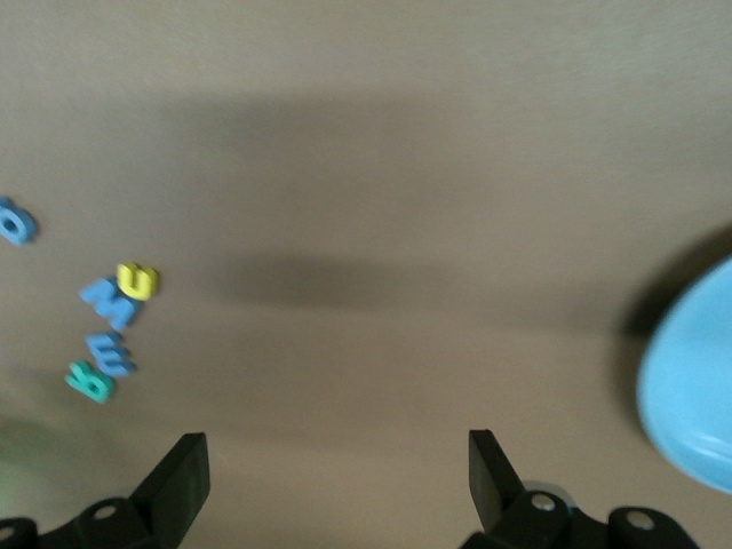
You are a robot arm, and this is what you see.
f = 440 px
Q: If the gripper visits the blue letter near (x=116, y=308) and then comes home, is the outward part of the trip rightward as seen from the wrist camera?
A: No
Q: If the blue letter were knocked straight sideways toward the farther of the photo's left and right edges, which edge would it head for, left or right?
A: Right
